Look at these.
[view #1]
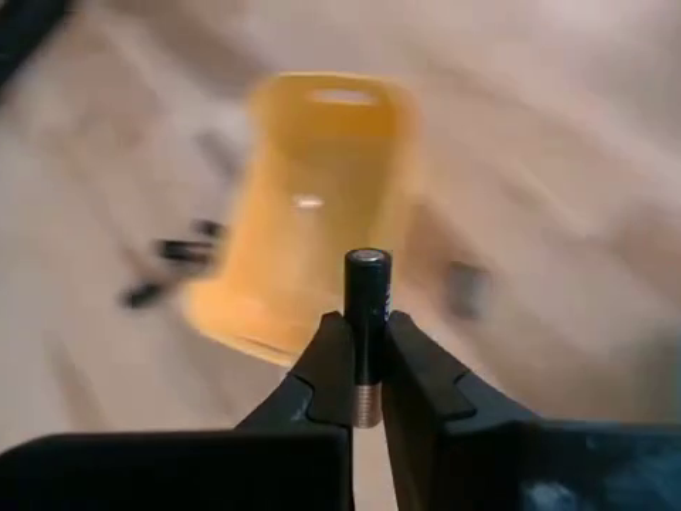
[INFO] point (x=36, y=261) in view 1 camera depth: 37.7cm
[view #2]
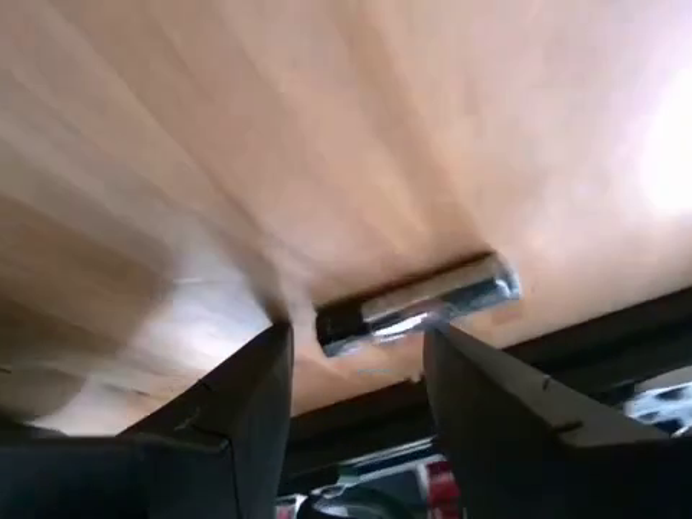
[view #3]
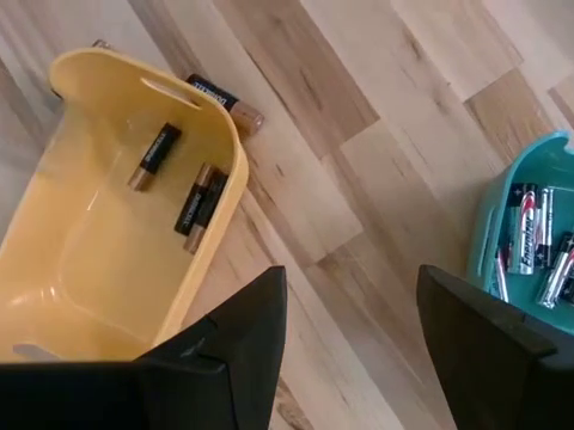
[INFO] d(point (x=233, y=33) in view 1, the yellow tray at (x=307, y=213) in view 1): 16.6cm
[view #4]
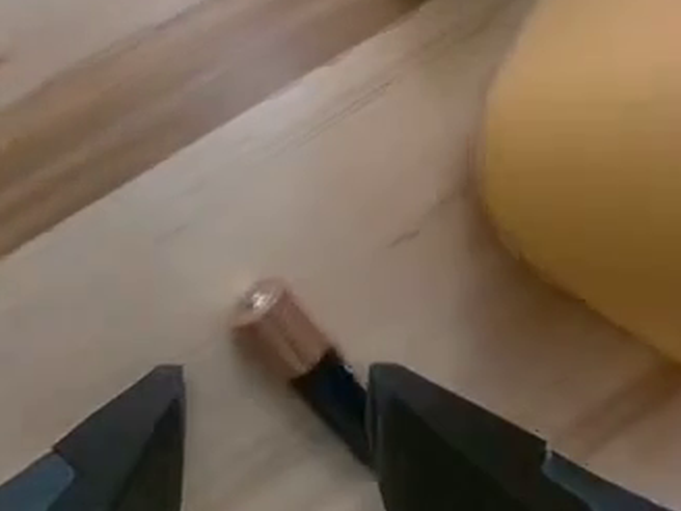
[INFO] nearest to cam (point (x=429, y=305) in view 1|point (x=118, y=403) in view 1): Point (x=429, y=305) in view 1
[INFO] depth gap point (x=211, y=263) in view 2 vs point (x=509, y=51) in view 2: 2.3cm
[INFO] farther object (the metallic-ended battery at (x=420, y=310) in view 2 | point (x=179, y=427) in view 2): The metallic-ended battery at (x=420, y=310) in view 2
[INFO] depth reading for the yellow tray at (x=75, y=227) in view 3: 24.6cm
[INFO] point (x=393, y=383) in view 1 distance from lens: 7.9cm
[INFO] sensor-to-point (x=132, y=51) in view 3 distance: 24.8cm
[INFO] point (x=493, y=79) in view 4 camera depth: 11.9cm
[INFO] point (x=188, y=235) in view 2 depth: 7.7cm
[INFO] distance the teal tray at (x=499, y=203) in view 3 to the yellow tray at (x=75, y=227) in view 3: 23.5cm
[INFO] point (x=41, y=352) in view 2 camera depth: 9.8cm
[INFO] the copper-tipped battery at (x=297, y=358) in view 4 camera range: 10.9cm
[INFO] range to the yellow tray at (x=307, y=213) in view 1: 30.4cm
